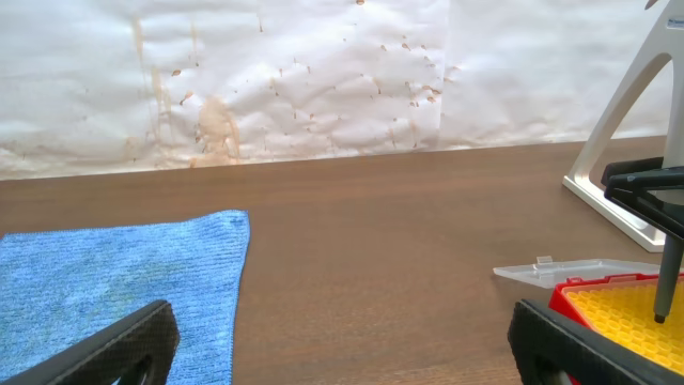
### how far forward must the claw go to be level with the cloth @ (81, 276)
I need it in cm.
19.5 cm.

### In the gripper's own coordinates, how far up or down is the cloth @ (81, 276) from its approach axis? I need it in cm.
Down 16.4 cm.

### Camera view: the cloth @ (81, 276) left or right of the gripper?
Left.

